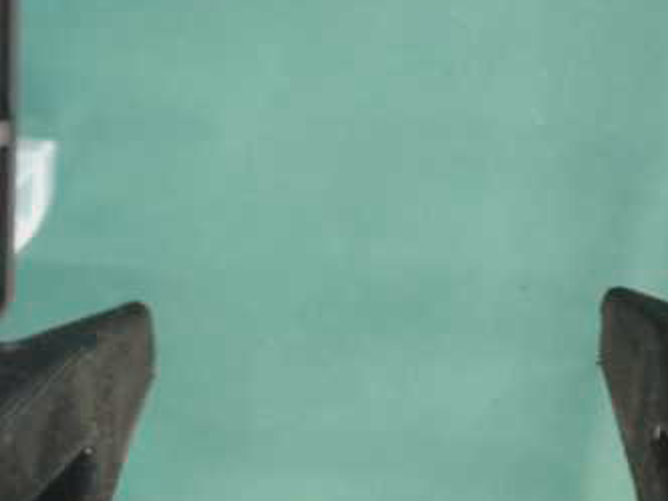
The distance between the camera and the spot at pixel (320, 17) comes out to 36.9cm.
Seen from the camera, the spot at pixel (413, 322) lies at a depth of 39.8cm.
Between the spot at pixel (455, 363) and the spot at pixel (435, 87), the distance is 8.6cm.
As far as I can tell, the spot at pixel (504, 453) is 41.1cm from the camera.
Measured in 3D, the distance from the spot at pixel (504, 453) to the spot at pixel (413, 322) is 5.3cm.
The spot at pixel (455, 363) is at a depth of 40.1cm.
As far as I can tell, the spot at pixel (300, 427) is 41.1cm from the camera.
